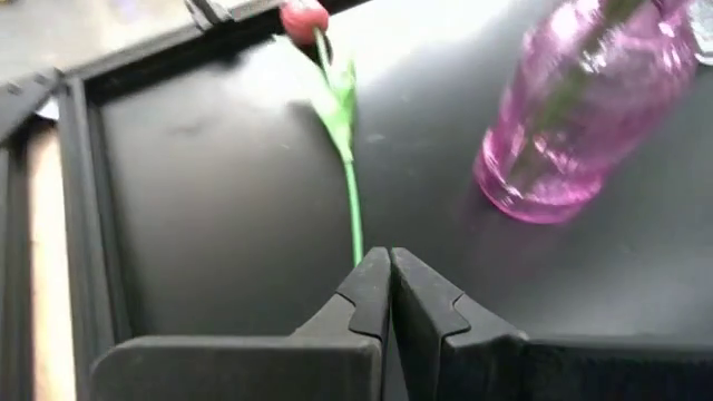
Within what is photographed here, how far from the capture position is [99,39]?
0.322 meters

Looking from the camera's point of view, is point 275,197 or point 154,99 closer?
point 275,197

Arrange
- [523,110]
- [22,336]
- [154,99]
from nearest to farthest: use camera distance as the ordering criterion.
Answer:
[523,110], [22,336], [154,99]

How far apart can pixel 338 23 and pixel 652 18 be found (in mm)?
244

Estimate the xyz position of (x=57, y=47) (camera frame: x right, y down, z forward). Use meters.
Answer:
(-0.272, -0.141, 0.322)

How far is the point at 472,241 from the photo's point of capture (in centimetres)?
20.8

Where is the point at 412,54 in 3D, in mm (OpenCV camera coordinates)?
(43, -119, 287)

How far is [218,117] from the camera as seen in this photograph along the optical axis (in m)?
0.268

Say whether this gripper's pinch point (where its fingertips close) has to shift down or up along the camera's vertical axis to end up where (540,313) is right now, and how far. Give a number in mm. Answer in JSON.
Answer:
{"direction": "down", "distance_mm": 38}

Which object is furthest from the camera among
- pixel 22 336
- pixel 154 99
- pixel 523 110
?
pixel 154 99

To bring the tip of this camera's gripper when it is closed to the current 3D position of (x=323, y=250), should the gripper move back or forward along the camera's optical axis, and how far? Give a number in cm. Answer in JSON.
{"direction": "forward", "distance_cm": 10.2}

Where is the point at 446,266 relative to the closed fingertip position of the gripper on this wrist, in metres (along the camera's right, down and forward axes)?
(0.039, 0.016, 0.092)

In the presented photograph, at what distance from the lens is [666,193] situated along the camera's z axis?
214 mm

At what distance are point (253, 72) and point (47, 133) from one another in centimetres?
15.7

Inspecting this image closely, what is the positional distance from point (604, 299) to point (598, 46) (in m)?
0.130

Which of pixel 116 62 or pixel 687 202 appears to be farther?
pixel 116 62

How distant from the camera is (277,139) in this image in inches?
10.00

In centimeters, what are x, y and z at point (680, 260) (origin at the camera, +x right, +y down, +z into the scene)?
(17.5, 3.1, 19.4)

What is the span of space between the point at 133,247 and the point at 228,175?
73 mm

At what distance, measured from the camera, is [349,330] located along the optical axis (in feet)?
0.197

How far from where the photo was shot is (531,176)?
18.0 centimetres

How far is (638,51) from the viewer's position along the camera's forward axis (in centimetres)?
12.4

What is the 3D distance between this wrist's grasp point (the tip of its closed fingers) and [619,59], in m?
0.109

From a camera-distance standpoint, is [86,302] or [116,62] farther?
[116,62]

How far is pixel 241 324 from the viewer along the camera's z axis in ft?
0.638

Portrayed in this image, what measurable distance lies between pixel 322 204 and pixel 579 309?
0.504 ft

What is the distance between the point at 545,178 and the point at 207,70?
265 mm
